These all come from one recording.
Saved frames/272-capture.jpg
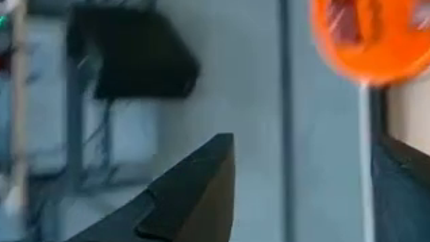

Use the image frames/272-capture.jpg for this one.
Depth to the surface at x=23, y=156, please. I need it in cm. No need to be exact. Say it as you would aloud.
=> Two hundred sixty-one centimetres
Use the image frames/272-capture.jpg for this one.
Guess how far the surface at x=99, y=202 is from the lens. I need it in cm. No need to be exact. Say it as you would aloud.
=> Three hundred seventy-nine centimetres
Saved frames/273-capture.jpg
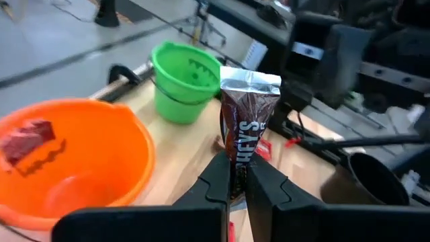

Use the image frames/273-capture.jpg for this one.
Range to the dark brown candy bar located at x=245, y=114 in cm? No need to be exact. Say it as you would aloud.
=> Nine centimetres
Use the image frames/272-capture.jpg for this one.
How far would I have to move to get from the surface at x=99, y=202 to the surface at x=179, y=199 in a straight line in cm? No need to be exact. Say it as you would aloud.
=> Three hundred eighty-eight centimetres
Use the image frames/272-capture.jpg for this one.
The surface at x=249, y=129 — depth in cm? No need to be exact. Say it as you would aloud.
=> Two hundred thirteen centimetres
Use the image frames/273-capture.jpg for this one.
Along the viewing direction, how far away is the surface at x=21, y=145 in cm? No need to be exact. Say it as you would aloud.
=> Twenty-five centimetres
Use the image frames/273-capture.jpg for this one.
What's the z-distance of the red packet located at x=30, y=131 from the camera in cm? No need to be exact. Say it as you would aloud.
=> Twenty-six centimetres
